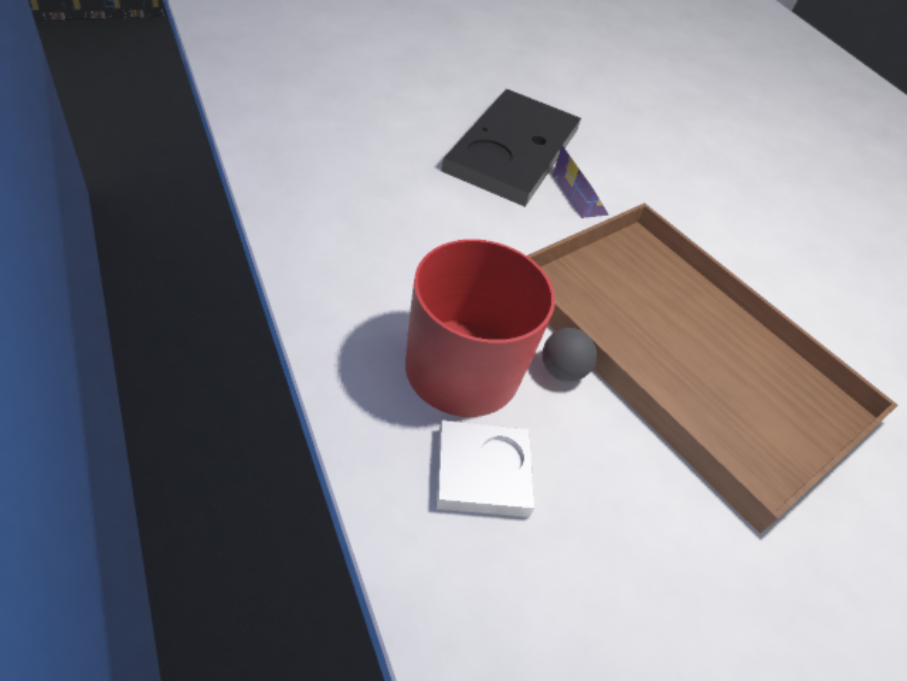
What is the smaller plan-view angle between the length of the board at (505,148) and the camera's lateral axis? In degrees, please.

65

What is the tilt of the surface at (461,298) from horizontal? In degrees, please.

88

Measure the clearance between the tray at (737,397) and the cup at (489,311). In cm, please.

5

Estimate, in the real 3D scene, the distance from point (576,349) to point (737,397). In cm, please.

15

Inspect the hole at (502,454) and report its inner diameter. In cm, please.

3

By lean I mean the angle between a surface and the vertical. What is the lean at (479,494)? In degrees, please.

90

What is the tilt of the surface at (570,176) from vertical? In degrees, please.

0

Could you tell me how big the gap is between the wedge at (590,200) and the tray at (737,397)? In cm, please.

2

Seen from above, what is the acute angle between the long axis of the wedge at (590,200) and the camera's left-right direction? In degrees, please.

71

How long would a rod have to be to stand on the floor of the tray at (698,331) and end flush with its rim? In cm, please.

2

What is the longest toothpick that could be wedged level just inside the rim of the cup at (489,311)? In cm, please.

9

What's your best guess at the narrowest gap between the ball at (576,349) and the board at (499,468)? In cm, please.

6

